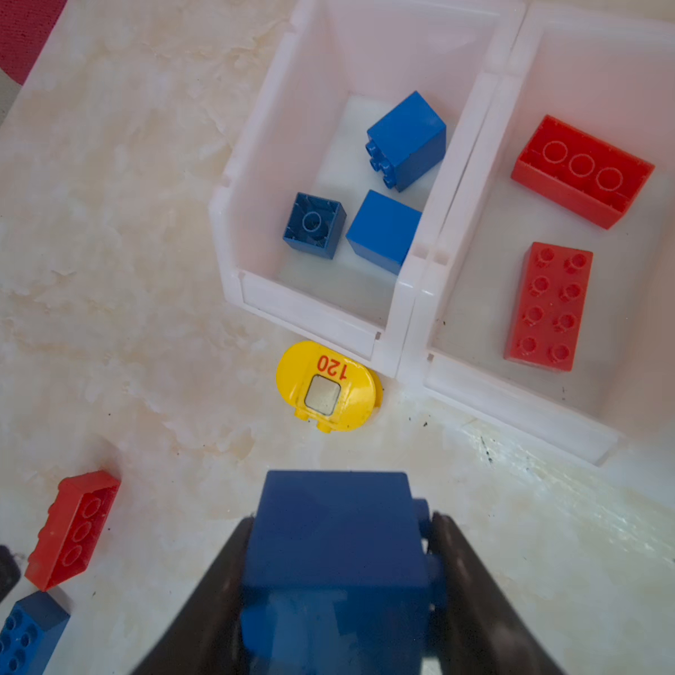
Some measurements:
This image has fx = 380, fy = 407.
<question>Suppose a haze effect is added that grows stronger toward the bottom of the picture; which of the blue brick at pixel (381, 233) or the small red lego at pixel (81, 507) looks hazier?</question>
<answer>the small red lego</answer>
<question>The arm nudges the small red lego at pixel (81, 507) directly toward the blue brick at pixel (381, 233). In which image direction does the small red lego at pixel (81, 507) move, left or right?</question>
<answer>right</answer>
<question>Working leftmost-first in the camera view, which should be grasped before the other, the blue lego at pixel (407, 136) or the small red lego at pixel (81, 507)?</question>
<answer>the small red lego</answer>
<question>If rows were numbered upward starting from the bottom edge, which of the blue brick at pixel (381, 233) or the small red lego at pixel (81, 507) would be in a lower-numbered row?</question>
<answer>the small red lego</answer>
